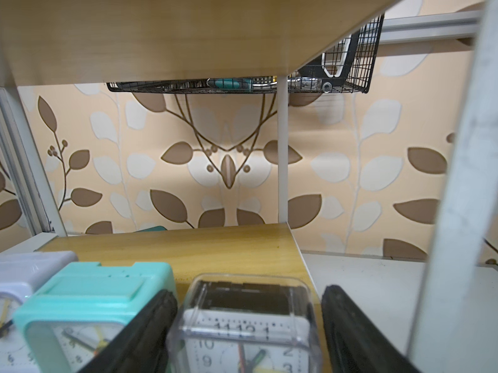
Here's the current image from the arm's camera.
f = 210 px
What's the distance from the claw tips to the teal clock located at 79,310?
I estimate 7.1 centimeters.
